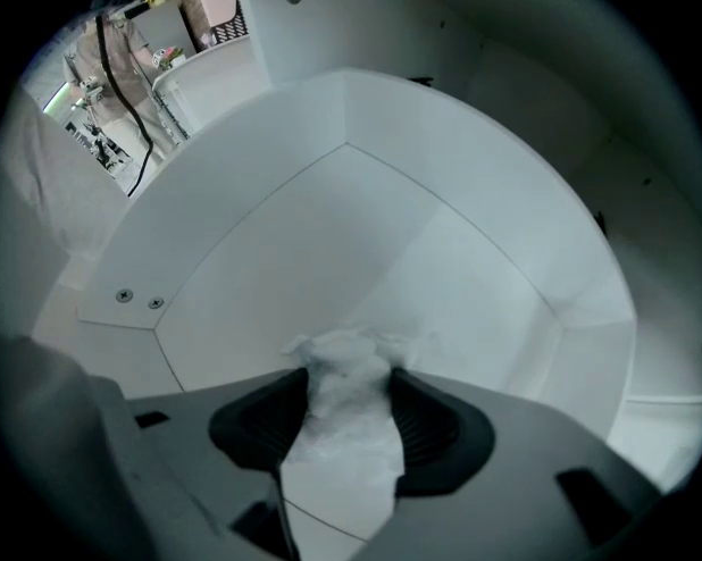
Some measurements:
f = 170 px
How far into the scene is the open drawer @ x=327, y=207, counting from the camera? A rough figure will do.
~135 mm
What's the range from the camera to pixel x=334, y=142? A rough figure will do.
~147 mm
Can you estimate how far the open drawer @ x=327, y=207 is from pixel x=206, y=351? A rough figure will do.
~155 mm
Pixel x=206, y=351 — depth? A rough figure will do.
~108 mm
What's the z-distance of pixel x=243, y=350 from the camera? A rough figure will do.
~109 mm
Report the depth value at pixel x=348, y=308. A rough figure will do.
~115 mm
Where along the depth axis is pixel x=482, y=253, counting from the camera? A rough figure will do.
~121 mm
